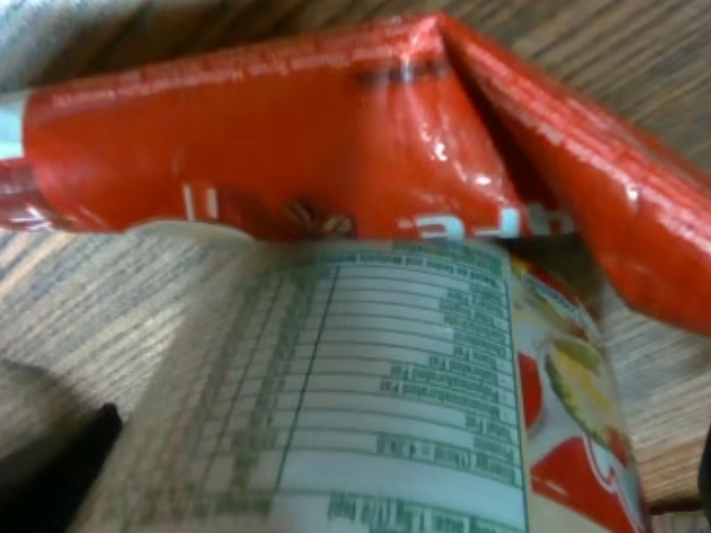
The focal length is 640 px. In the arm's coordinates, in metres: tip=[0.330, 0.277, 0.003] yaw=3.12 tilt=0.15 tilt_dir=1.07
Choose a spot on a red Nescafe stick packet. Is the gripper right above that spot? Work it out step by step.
Red Nescafe stick packet: pixel (381, 129)
Where the gripper would land: (418, 360)
Error right in the image ≈ -0.003 m
Error up in the image ≈ 0.053 m
Image right, in the arm's axes = (cos(yaw), sin(yaw)) = (cos(3.12), sin(3.12)) = (-1.000, 0.022)
Image up, in the arm's axes = (-sin(yaw), cos(yaw)) = (-0.022, -1.000)
Move = error right · image right + error up · image up = -0.003 · (-1.000, 0.022) + 0.053 · (-0.022, -1.000) = (0.002, -0.053) m
New position = tip + move = (0.330, 0.277) + (0.002, -0.053) = (0.332, 0.224) m
Length of the move = √(0.002² + (-0.053)²) = 0.053 m
Lined up (within 0.02 m)? 0.053 ≥ 0.02, so no
